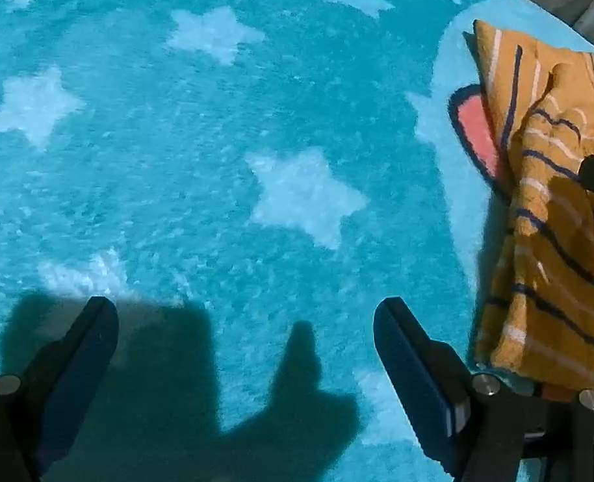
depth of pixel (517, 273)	0.174 metres.
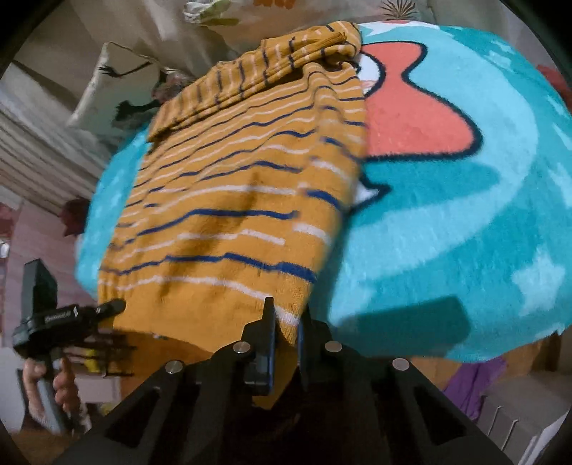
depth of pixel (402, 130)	0.130 metres.
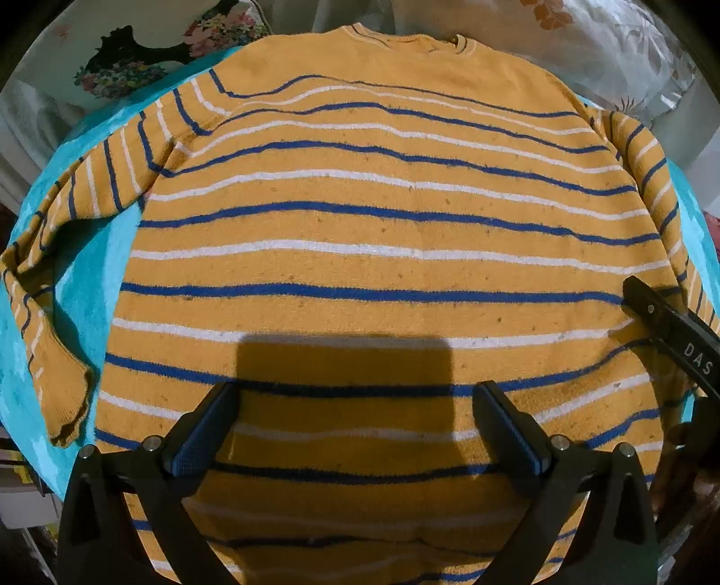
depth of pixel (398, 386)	0.104 metres.
